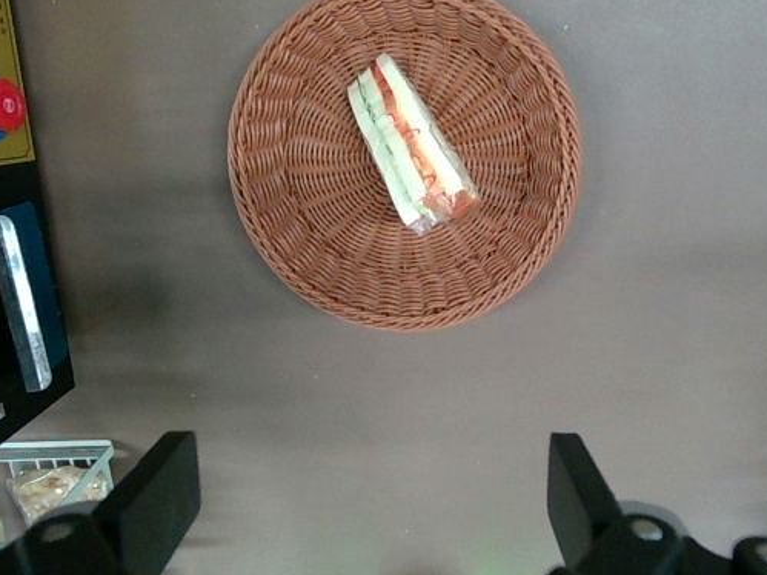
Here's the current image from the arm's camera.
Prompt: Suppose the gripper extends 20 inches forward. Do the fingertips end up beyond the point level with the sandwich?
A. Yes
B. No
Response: A

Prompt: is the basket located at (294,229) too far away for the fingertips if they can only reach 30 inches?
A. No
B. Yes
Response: A

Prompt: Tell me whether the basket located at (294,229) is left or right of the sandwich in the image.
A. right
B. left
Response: B

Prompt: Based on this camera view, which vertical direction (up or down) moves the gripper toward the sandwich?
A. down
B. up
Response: B

